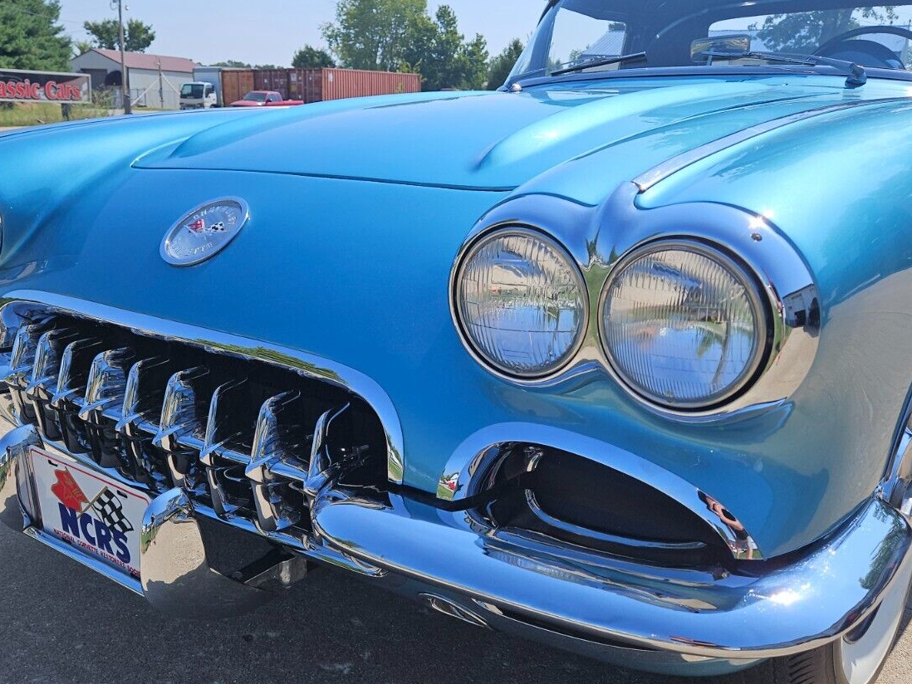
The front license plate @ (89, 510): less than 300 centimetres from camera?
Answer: yes
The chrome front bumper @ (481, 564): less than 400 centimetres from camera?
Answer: yes
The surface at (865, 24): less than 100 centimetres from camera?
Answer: no
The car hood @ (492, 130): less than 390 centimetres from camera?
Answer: yes
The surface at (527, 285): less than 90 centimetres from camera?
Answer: no
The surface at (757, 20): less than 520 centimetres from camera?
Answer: yes
